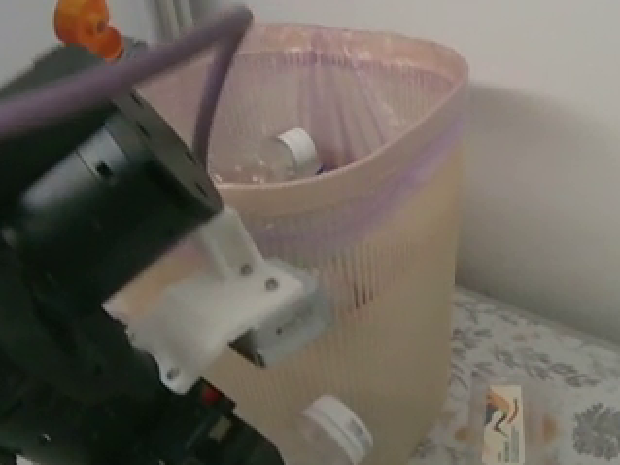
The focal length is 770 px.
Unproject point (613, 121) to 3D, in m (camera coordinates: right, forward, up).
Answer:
(0.271, 0.660, 0.100)

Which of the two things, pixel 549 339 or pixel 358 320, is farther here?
pixel 549 339

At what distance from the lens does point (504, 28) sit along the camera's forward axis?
698mm

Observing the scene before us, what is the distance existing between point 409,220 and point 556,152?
11.43 inches

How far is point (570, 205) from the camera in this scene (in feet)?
2.398

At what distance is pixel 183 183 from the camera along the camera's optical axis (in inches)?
9.83

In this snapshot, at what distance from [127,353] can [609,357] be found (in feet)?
1.740

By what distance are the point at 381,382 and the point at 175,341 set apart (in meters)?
0.247

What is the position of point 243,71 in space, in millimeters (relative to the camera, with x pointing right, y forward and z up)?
(-53, 660, 134)

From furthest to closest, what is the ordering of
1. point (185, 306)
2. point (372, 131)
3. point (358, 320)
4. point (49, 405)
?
point (372, 131), point (358, 320), point (185, 306), point (49, 405)

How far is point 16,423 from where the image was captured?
276 millimetres

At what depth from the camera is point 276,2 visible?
0.886 meters

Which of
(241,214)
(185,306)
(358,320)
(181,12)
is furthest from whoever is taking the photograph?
(181,12)

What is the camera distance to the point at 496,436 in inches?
21.70

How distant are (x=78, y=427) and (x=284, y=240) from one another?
175mm

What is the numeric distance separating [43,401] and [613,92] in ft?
1.794

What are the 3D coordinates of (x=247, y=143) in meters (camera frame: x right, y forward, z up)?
(-0.051, 0.679, 0.076)

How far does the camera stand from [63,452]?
0.291 metres

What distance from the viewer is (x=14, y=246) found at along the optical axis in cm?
24.5

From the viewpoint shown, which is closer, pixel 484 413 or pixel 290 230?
pixel 290 230

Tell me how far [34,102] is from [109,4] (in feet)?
2.275

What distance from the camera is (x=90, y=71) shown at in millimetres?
240

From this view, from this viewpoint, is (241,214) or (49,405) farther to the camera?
(241,214)
